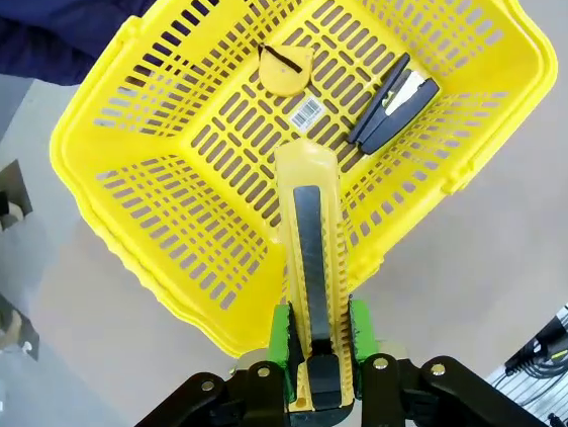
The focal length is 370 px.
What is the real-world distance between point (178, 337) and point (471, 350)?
42.5cm

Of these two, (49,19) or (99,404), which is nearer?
(49,19)

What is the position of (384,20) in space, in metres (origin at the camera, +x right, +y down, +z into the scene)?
(0.111, -0.216, 0.360)

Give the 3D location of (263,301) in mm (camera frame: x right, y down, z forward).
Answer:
(-20, 82, 336)

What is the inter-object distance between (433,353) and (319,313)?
406 mm

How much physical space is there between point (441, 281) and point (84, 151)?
429 millimetres

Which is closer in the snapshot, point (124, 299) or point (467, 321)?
point (467, 321)

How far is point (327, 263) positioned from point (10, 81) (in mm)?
2076

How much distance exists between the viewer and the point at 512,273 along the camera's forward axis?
1.371ft

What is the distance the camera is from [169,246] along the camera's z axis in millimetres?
306

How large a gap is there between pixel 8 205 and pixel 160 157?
163.3 cm

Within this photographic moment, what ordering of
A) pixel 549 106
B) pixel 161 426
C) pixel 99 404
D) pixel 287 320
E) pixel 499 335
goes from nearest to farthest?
pixel 161 426, pixel 287 320, pixel 549 106, pixel 499 335, pixel 99 404

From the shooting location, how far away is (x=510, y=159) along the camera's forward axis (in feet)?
1.29

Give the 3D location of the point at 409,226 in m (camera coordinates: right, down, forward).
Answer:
(0.088, 0.009, 0.245)

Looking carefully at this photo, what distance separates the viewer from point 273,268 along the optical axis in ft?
1.29

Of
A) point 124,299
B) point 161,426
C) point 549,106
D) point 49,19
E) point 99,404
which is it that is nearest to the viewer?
point 161,426

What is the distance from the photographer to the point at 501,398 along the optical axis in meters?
0.08

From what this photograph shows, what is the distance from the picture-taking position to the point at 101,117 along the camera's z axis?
287mm

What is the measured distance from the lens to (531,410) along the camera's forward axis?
0.60 meters

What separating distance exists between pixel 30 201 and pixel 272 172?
166.3 cm

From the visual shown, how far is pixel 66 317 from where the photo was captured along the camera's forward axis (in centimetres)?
53.4

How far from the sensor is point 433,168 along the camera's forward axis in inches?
10.09
